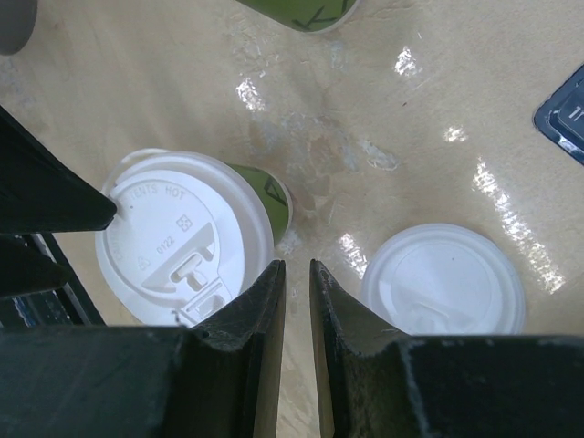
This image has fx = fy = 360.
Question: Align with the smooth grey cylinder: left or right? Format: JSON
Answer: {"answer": "left"}

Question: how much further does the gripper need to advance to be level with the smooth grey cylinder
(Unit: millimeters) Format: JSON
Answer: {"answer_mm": 281}

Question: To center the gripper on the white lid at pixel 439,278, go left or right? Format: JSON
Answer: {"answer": "right"}

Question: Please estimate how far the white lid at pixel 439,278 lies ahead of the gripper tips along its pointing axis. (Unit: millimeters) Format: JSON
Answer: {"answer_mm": 37}

